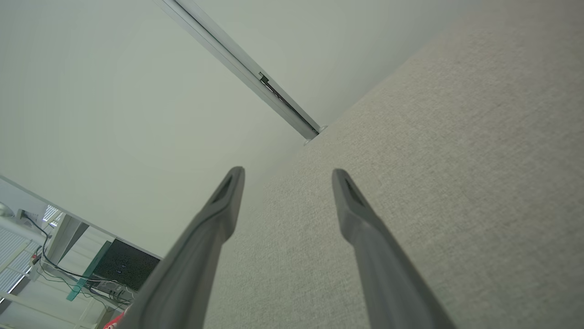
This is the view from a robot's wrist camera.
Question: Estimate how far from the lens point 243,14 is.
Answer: It's roughly 56.2 centimetres from the lens.

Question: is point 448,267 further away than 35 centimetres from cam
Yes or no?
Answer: no

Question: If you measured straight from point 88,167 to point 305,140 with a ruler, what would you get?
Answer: 81.9 centimetres

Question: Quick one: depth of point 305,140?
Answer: 75.9 centimetres.

